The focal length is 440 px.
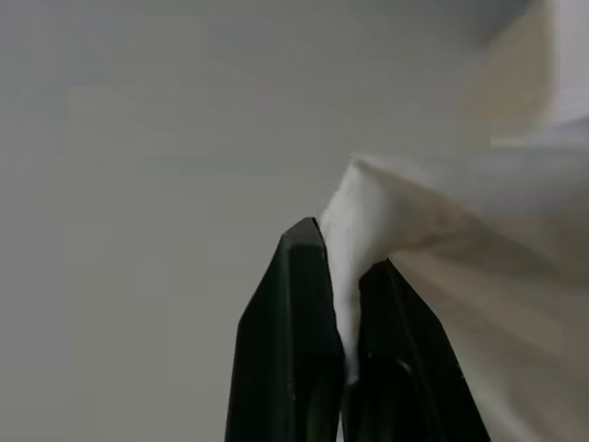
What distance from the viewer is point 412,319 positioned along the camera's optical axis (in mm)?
68

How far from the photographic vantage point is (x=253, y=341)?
0.065 meters

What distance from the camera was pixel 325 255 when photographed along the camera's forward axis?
0.072 metres

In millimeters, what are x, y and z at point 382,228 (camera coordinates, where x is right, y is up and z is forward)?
(15, -1, 77)

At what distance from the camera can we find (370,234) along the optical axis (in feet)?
0.248

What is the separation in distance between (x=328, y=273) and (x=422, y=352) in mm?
18

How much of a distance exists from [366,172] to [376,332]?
0.029 meters

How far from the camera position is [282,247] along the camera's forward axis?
0.074m

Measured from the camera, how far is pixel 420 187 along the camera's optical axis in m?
0.080

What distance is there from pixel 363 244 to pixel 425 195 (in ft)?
0.053

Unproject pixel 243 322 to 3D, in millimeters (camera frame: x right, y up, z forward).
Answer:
(-8, -16, 68)

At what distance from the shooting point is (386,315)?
0.068m

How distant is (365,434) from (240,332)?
0.025 metres

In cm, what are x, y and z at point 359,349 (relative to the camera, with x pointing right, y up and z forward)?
(1.0, -1.9, 6.6)

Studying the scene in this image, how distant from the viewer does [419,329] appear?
0.222 feet

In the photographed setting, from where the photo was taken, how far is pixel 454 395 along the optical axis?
63mm
